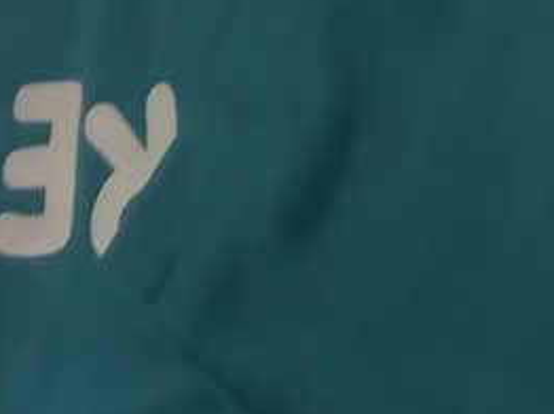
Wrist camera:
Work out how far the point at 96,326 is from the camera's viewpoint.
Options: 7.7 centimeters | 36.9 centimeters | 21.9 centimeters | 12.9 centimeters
36.9 centimeters
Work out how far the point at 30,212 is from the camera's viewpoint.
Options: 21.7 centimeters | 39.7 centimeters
39.7 centimeters
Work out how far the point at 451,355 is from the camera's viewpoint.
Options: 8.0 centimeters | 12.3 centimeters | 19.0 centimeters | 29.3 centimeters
29.3 centimeters
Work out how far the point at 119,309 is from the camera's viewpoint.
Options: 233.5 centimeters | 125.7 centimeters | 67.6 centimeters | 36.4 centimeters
36.4 centimeters
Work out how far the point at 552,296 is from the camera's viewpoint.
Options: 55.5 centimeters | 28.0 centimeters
28.0 centimeters
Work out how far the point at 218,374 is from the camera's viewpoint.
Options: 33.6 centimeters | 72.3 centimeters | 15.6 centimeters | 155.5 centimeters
33.6 centimeters
